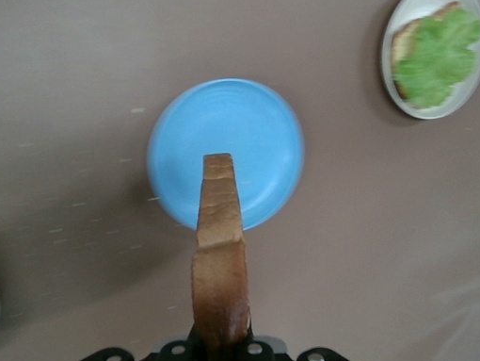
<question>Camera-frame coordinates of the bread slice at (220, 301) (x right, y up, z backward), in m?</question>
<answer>-0.010, -0.044, -0.135</answer>
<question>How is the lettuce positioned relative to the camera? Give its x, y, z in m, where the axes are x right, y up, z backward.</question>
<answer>0.285, 0.177, -0.536</answer>
